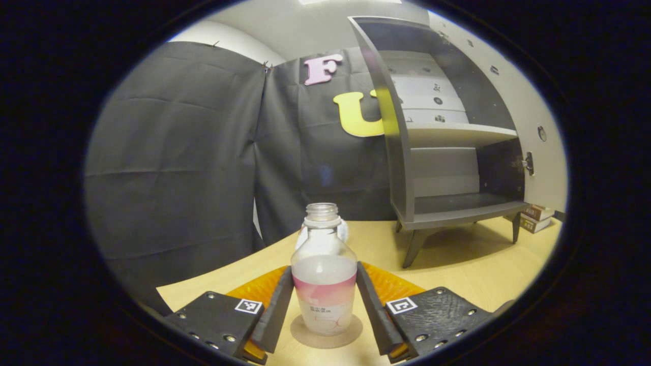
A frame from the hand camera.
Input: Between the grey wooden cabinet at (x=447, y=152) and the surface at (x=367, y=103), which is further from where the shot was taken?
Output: surface at (x=367, y=103)
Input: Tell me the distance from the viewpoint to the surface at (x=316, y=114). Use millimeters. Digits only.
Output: 816
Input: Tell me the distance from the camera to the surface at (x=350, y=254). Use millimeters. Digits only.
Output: 123
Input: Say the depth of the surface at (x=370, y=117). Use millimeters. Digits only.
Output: 713
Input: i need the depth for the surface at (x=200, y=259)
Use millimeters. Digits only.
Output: 545
